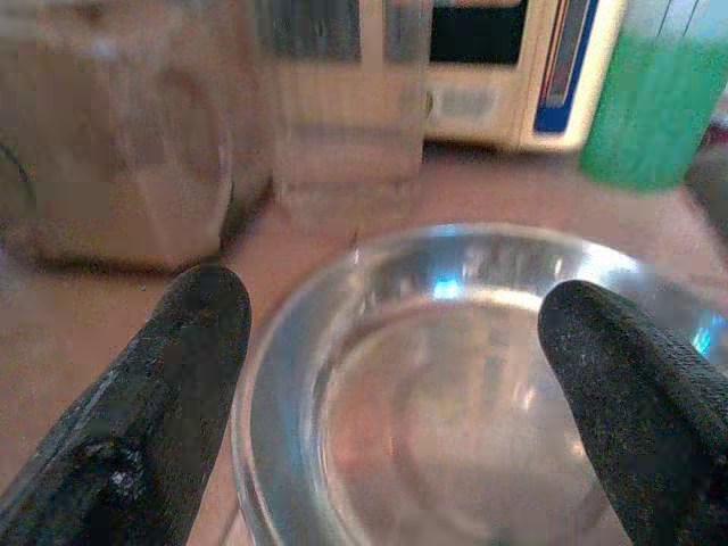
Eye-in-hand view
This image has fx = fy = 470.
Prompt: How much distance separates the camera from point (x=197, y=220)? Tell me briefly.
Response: In this image, the depth of point (x=197, y=220) is roughly 204 millimeters.

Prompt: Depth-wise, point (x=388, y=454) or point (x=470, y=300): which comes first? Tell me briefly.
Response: Of the two, point (x=388, y=454) and point (x=470, y=300), the one nearest the camera is point (x=388, y=454).

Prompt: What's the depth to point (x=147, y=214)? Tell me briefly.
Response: The z-distance from the camera to point (x=147, y=214) is 194 millimeters.

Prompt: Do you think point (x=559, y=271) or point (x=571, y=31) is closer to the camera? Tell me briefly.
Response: Of point (x=559, y=271) and point (x=571, y=31), the one in front from the camera's view is point (x=559, y=271).

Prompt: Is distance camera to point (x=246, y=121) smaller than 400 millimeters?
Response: Yes.

